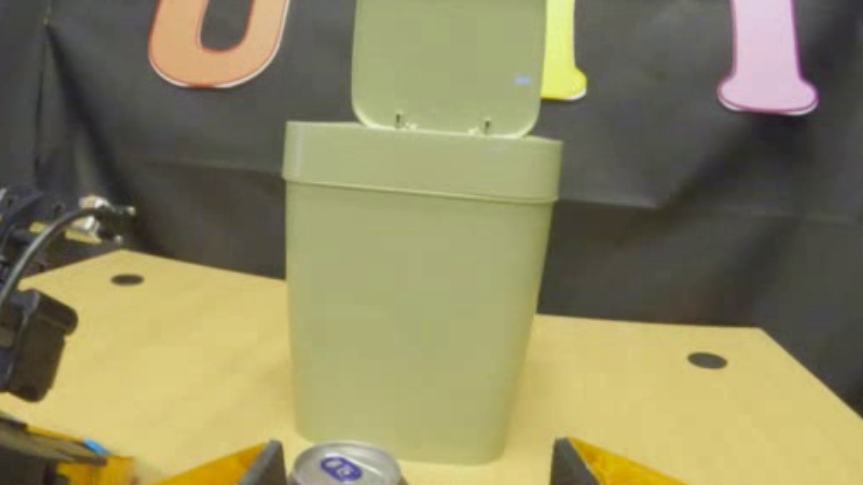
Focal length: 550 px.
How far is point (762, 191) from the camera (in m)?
0.731
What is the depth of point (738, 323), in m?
0.769
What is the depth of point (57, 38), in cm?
88.0
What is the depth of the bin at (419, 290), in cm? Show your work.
Physical span ≈ 18.7 cm
Opposite edges: (287, 196), (550, 221)
Apparent span = sqrt((550 - 287)^2 + (221 - 196)^2) = 264 px
Depth = focal length * physical span / apparent span = 550 * 18.7 / 264 = 39.0 cm
